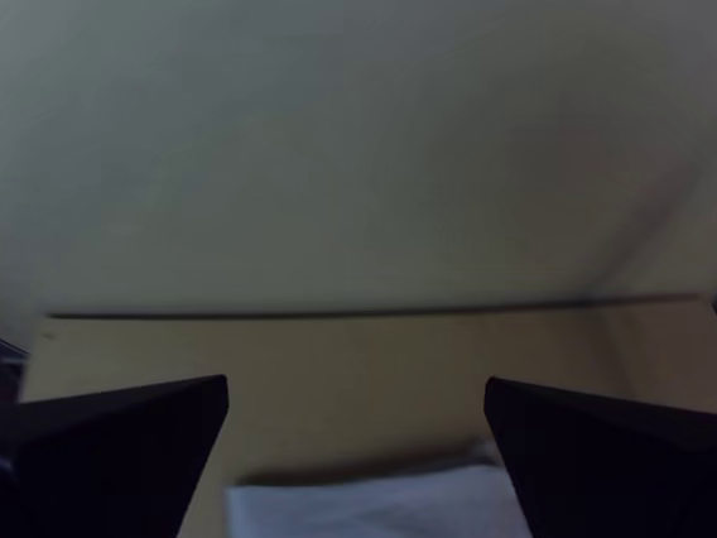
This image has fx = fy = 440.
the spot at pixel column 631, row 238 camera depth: 56.1 centimeters
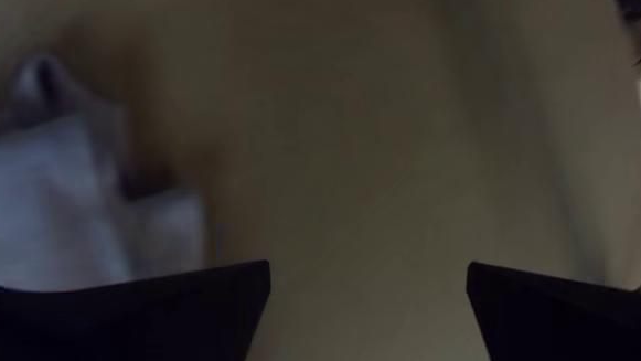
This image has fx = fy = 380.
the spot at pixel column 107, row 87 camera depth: 19.1 centimeters
